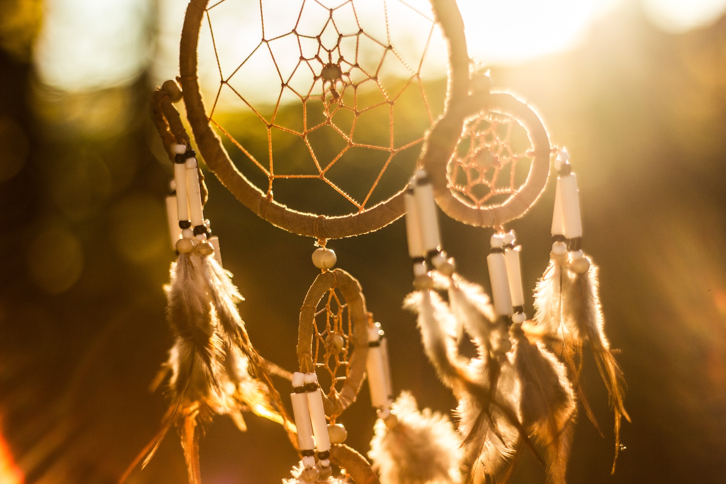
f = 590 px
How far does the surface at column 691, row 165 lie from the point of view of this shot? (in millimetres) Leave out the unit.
386
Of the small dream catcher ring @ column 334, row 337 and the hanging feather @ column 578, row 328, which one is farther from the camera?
small dream catcher ring
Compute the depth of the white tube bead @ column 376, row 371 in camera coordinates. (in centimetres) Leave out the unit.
25.9
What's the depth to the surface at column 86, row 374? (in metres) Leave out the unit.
0.389
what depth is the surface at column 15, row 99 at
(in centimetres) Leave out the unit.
37.6
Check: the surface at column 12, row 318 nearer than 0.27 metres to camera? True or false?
False.
